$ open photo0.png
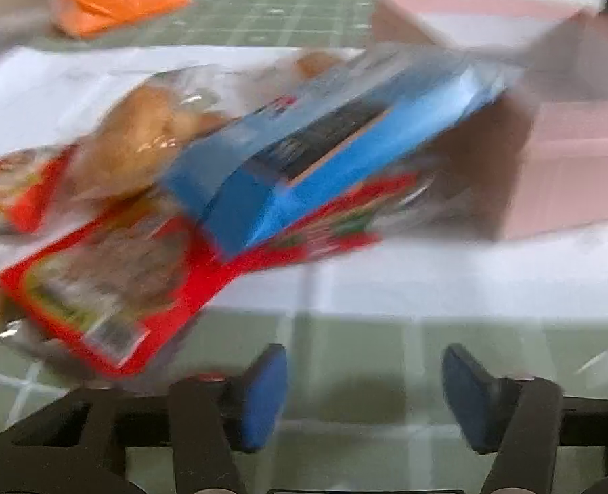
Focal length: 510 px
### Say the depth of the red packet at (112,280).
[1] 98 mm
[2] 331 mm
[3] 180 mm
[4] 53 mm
[3] 180 mm

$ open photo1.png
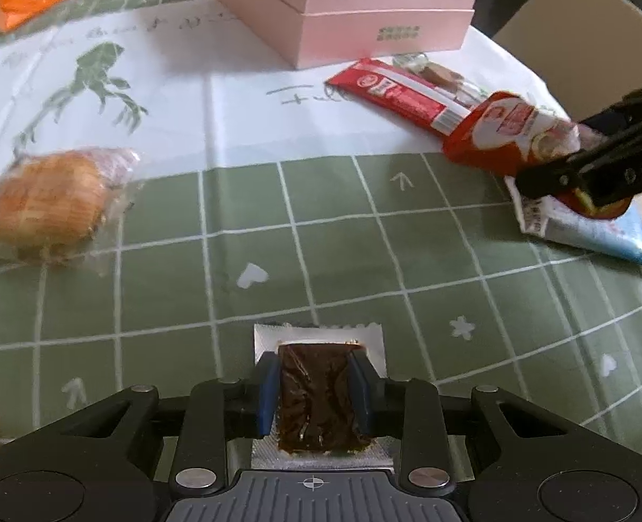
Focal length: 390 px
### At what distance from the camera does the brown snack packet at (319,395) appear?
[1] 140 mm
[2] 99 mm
[1] 140 mm

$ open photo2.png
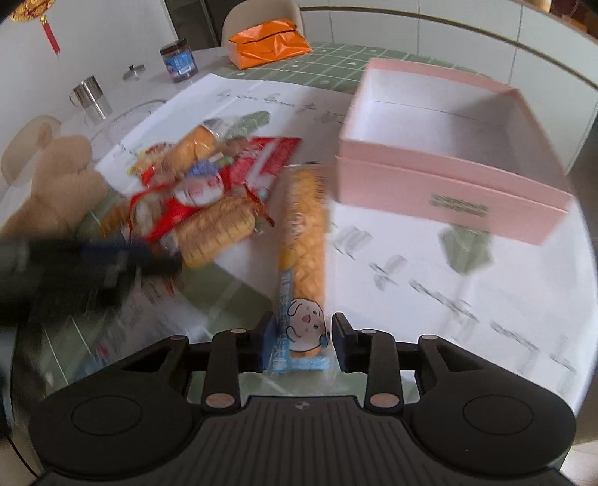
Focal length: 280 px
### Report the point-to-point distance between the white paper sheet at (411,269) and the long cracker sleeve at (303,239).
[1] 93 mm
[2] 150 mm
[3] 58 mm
[1] 93 mm

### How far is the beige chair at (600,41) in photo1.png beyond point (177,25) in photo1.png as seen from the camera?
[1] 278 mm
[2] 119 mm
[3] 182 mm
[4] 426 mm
[3] 182 mm

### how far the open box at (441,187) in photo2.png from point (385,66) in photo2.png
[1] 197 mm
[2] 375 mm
[1] 197 mm

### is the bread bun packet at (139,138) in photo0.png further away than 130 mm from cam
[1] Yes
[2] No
[1] Yes

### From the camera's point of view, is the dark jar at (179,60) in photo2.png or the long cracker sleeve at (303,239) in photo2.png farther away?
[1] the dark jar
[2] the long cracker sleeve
[1] the dark jar

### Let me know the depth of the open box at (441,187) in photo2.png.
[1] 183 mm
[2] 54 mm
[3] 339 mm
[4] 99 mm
[1] 183 mm

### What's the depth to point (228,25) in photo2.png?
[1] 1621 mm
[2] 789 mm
[2] 789 mm

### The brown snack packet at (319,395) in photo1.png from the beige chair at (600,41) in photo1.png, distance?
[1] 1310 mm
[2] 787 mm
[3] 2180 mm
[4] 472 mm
[2] 787 mm

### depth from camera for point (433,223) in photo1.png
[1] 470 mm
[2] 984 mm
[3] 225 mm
[3] 225 mm

